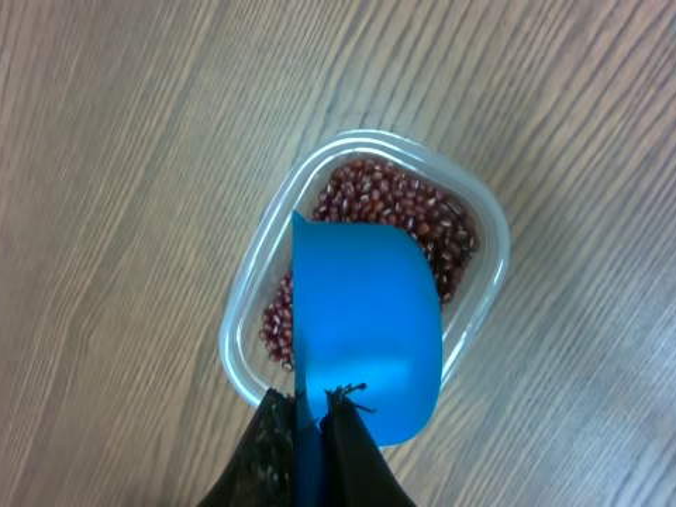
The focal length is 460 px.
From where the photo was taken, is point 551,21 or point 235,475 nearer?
point 235,475

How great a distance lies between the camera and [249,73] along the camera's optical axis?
11.65 inches

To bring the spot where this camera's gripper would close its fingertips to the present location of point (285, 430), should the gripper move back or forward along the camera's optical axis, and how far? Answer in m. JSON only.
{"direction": "back", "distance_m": 0.021}

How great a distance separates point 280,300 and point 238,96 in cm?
13.8

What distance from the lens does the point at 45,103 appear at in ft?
1.060

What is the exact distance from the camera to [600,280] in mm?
280

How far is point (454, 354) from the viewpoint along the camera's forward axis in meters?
0.233

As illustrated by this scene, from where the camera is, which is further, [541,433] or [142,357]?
[142,357]

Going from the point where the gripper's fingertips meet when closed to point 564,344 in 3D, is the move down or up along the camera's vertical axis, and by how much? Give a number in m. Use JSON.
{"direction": "down", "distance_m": 0.022}

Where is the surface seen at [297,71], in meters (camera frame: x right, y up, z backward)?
(-0.026, 0.117, -0.291)

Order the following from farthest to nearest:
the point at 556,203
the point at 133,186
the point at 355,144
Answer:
1. the point at 133,186
2. the point at 556,203
3. the point at 355,144

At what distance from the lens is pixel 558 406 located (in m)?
0.293

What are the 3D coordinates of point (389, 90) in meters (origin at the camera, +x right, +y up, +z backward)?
(0.032, 0.101, -0.284)

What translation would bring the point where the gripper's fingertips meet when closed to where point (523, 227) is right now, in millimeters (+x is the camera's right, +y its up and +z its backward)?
(116, 50, -187)

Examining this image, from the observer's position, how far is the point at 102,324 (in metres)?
0.339

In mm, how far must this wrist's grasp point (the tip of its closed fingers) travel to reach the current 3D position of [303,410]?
15

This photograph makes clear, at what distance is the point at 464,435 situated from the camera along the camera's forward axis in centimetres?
30.6

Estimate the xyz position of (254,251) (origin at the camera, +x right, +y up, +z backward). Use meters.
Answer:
(-0.044, 0.001, -0.237)

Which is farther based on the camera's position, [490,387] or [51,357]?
[51,357]

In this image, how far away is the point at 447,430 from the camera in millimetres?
307

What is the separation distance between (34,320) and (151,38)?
9.16 inches

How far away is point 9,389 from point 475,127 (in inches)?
16.04

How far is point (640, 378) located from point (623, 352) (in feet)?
0.061

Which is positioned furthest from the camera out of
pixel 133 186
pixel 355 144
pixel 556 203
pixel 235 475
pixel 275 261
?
pixel 133 186

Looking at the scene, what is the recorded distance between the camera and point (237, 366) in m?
0.244

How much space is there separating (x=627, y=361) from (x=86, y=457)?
397 millimetres

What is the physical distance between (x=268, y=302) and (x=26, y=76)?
9.82 inches
